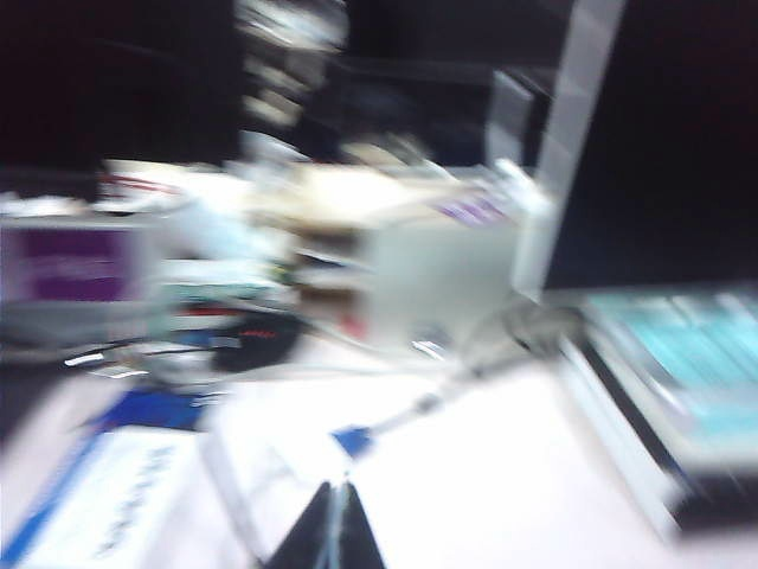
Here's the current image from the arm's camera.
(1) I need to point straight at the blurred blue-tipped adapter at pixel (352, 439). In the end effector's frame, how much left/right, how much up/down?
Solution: 27 mm to the left, 277 mm down.
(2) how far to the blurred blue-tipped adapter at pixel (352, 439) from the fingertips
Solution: Approximately 405 mm.
